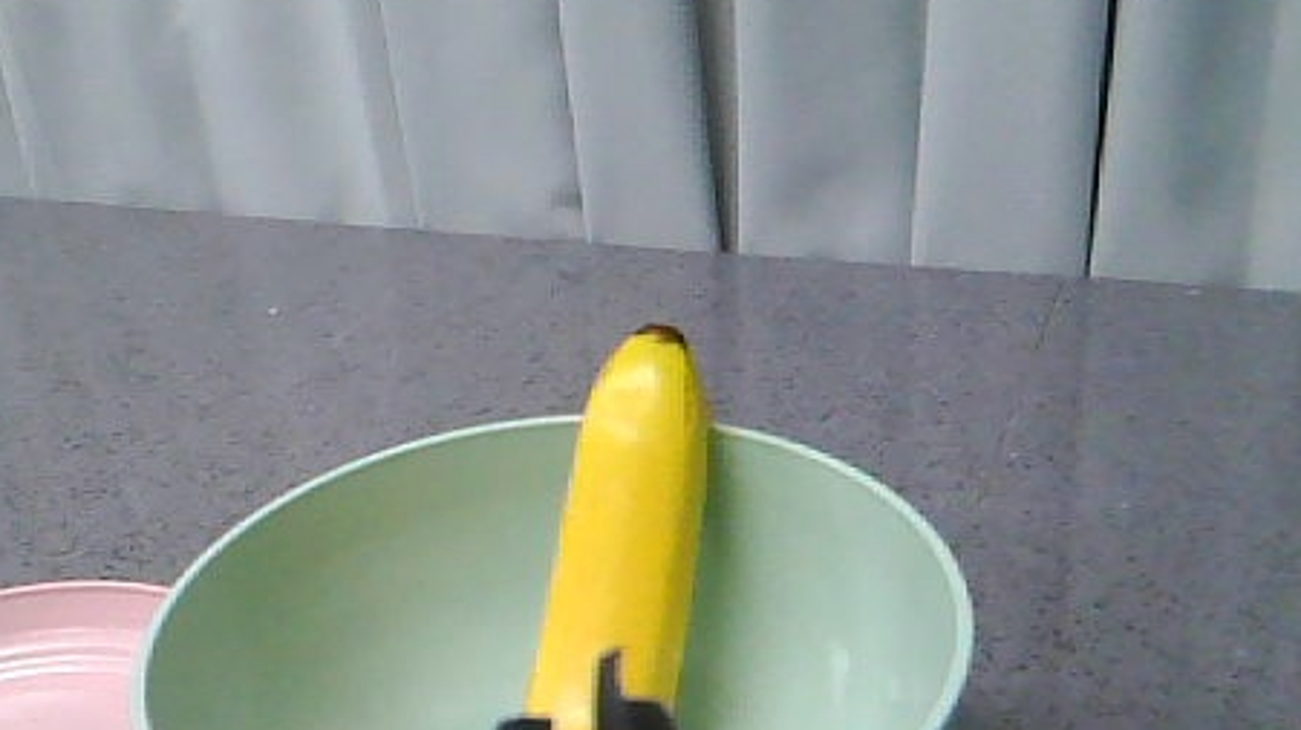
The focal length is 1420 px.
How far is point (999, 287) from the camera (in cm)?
73.9
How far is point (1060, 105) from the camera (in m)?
0.71
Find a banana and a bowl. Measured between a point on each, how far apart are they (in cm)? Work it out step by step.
Banana: at (621, 587), depth ~ 37.9 cm
Bowl: at (333, 665), depth ~ 40.9 cm
Gap in the image plane ~ 8.6 cm
Depth gap = 40.9 - 37.9 = 3.0 cm
Distance = sqrt(gap in the image plane**2 + depth gap**2) = sqrt(8.6**2 + 3.0**2) = 9.1 cm
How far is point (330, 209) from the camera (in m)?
0.93
